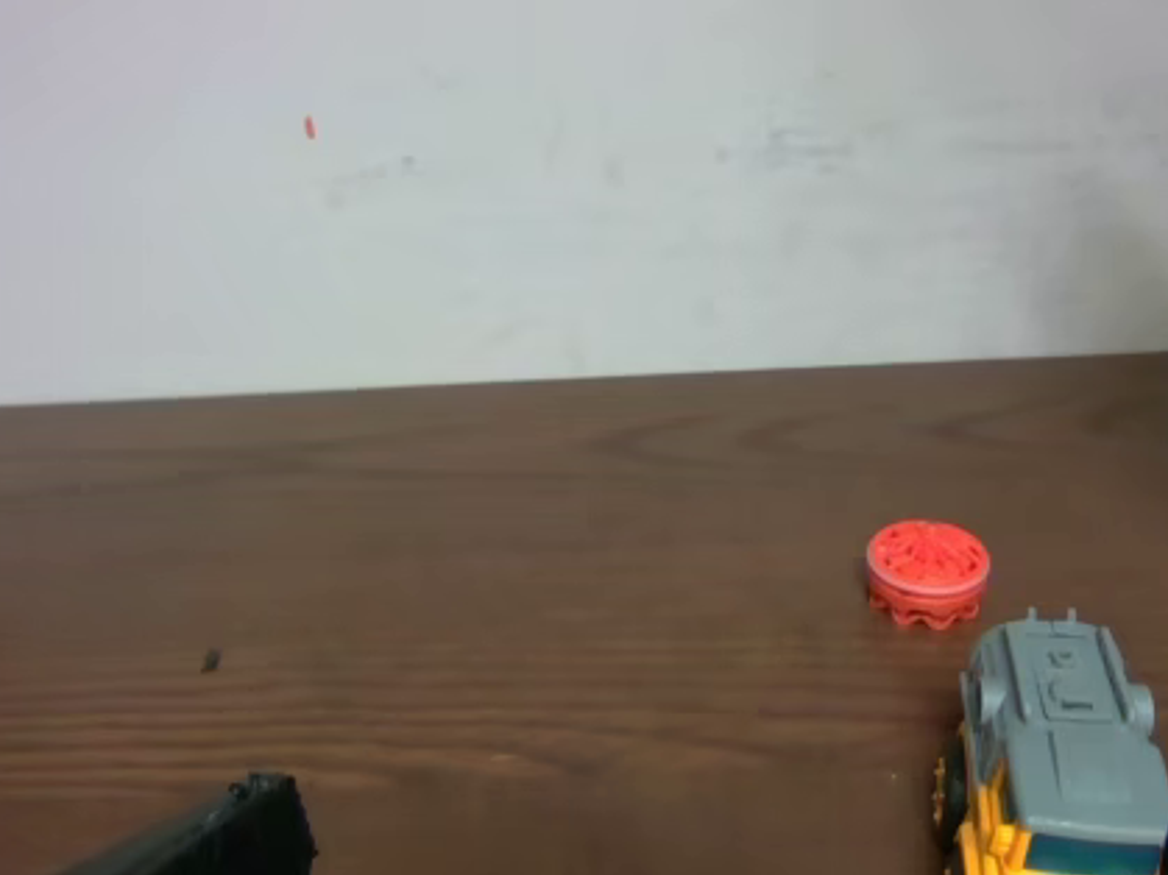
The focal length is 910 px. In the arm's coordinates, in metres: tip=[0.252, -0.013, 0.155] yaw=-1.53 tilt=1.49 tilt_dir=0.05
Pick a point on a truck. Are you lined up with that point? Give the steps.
Truck: at (1052, 795)
Spot straight below the gripper: below the image
Gap right in the image ≈ 0.081 m
Gap up in the image ≈ 0.091 m
Image right, in the arm's axes = (cos(yaw), sin(yaw)) = (cos(-1.53), sin(-1.53)) = (0.041, -0.999)
Image up, in the arm's axes = (-sin(yaw), cos(yaw)) = (0.999, 0.041)
Move = gap right * image right + gap up * image up = 0.081 * (0.041, -0.999) + 0.091 * (0.999, 0.041) = (0.094, -0.077) m
Goal = tip + move = (0.252, -0.013) + (0.094, -0.077) = (0.346, -0.090) m
Length of the move = sqrt(0.094^2 + (-0.077)^2) = 0.122 m
Lined up (within 0.02 m)? 0.122 >= 0.02, so no
